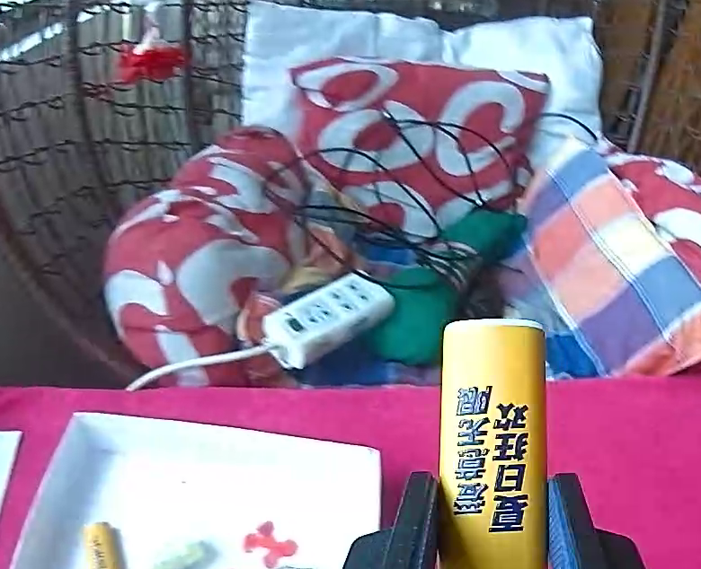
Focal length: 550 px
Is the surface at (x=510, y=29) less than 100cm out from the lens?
Yes.
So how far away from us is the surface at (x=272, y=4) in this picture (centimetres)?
Roughly 79.1cm from the viewpoint.
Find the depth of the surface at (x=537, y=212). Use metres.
It's about 0.692m away.
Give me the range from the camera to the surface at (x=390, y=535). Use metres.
It's 0.094m away.
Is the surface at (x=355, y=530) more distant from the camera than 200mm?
Yes.
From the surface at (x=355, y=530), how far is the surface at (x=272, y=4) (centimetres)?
Straight line: 75.7cm.
